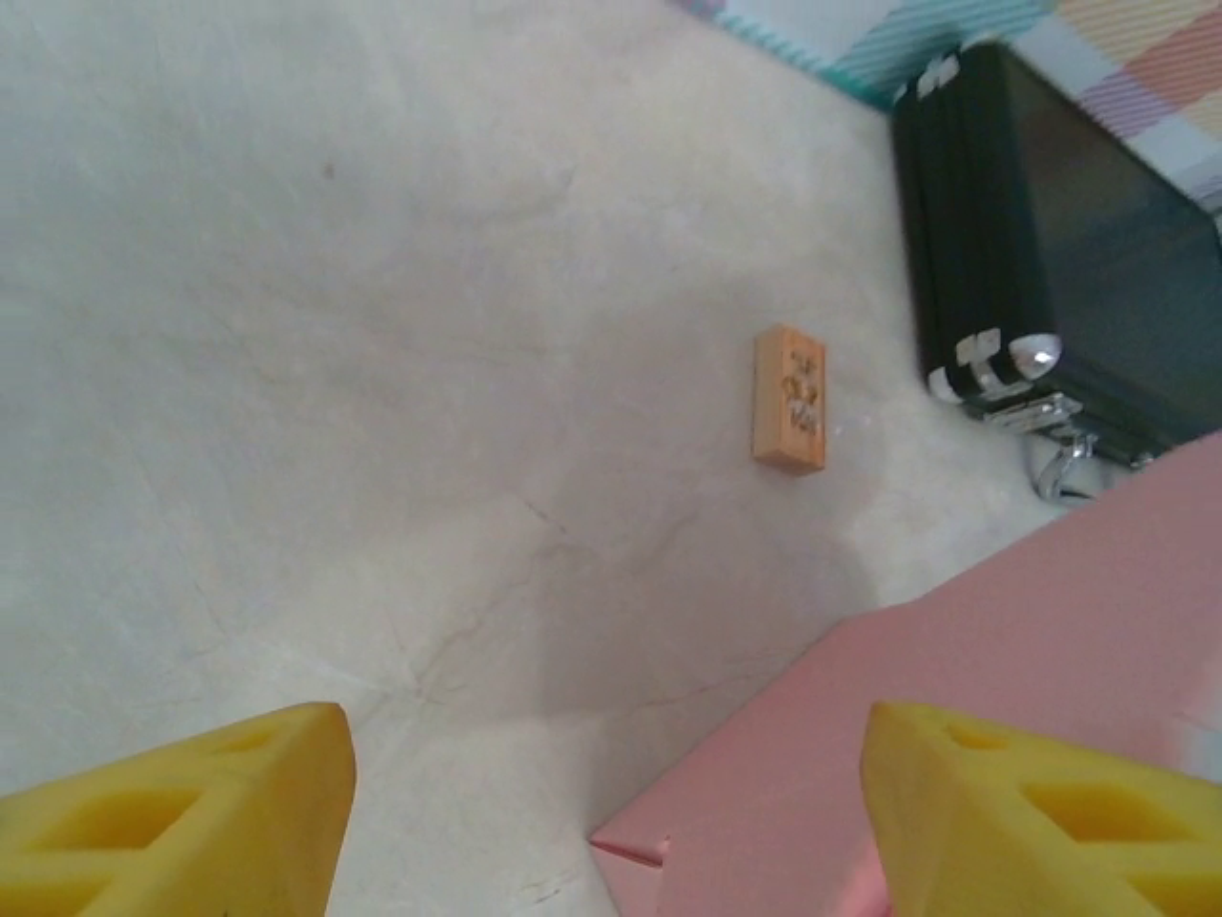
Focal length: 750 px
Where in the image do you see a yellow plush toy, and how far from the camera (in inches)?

I can't see the yellow plush toy here.

